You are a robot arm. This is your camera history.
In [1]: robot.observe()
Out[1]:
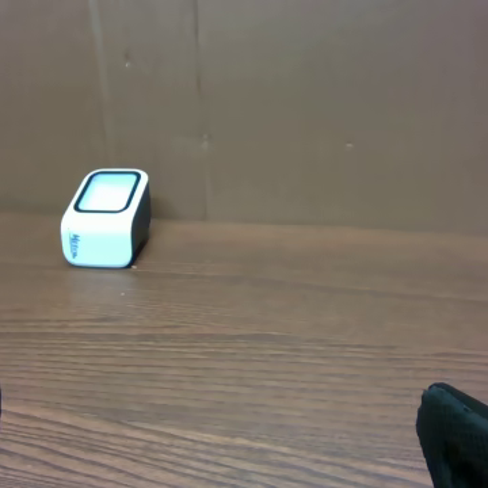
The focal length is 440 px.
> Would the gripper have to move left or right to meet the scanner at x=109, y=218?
It's left for the scanner at x=109, y=218.
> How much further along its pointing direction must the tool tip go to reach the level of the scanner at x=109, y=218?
About 404 millimeters along the axis.
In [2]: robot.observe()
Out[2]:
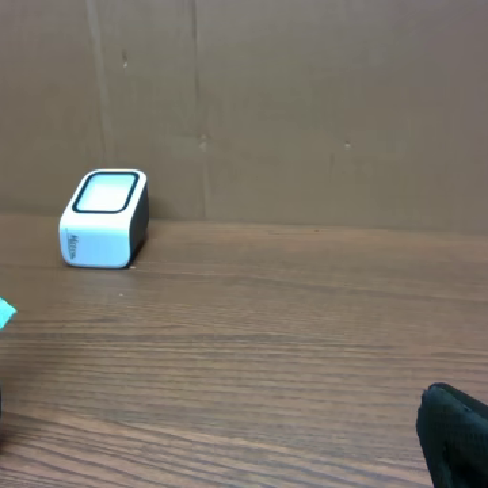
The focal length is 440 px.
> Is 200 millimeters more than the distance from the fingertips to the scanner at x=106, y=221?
No.
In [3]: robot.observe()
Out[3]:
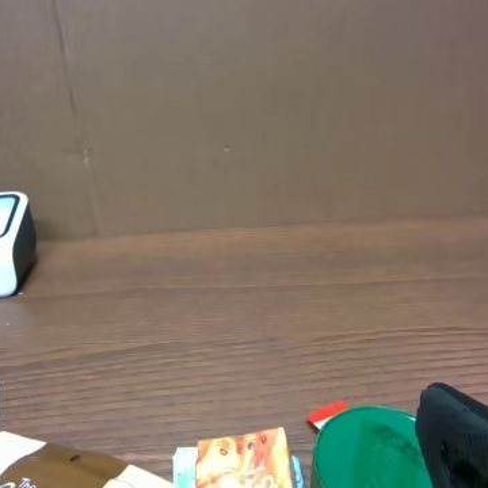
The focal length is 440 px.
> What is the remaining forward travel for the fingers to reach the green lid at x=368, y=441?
72 millimeters more.
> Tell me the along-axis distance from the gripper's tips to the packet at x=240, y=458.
Around 92 millimeters to go.
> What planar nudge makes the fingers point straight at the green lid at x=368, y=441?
It needs 72 millimeters right and 94 millimeters down.
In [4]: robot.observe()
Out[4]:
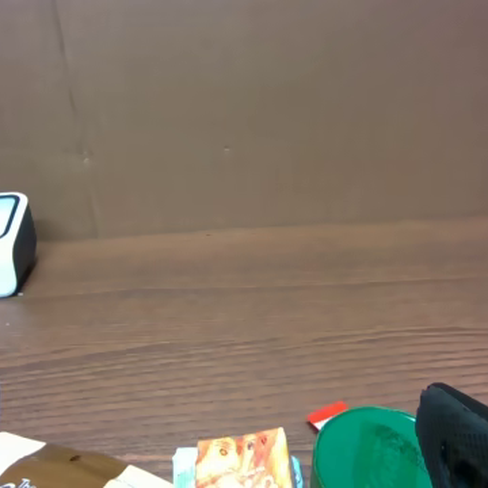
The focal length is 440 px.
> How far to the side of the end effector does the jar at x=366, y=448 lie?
71 millimeters right.
